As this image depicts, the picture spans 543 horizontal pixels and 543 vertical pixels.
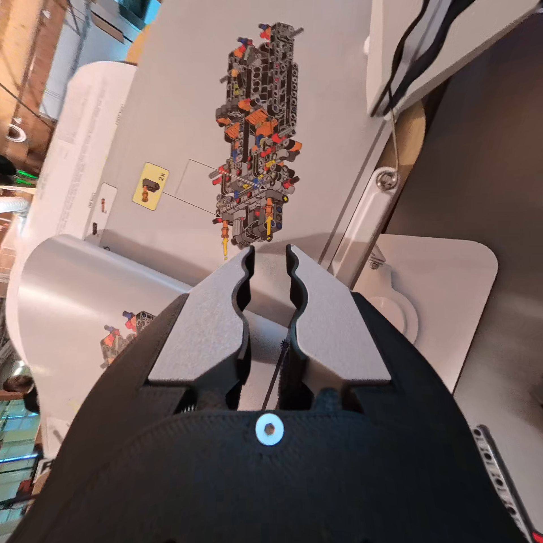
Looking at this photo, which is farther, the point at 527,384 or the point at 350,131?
the point at 527,384

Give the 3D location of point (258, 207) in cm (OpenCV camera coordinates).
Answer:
(-0.9, -4.4, 15.6)

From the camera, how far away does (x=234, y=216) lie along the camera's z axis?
0.159 metres

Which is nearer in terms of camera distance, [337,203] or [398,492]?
[398,492]

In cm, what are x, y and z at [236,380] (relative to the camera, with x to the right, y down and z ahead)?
(-1.2, 3.6, 7.6)

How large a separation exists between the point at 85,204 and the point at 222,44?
0.165 meters

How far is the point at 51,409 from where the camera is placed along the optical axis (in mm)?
199

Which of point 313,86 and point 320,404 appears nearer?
point 320,404

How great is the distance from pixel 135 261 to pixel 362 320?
0.169m

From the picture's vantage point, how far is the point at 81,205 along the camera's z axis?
196 millimetres

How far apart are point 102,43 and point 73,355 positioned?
7.690 meters

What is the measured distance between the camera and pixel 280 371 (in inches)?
5.09

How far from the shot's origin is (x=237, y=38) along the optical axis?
16.0cm

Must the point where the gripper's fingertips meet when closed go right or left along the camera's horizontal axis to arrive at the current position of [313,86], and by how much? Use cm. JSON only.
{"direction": "right", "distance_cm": 2.8}

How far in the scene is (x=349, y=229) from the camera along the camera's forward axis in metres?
0.137

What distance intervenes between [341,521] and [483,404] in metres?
0.250

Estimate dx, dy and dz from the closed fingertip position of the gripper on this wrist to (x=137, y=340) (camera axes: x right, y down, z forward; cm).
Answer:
(-4.3, 3.8, -7.8)

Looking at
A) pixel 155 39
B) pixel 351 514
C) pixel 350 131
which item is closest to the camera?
pixel 351 514

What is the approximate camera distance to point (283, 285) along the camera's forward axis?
154mm

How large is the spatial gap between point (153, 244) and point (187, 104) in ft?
0.343

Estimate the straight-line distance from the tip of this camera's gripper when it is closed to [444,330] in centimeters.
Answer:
20.9

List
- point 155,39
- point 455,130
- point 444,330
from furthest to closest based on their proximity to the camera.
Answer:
point 455,130
point 444,330
point 155,39

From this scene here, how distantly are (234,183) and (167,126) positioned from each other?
69 millimetres

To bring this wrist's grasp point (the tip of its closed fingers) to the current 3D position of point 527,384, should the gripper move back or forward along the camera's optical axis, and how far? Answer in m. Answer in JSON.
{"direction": "forward", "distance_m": 0.032}

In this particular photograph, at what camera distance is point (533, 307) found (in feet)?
0.631

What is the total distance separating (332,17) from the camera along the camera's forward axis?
15.0 cm

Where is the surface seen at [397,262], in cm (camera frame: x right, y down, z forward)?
(15.9, -1.2, 28.9)
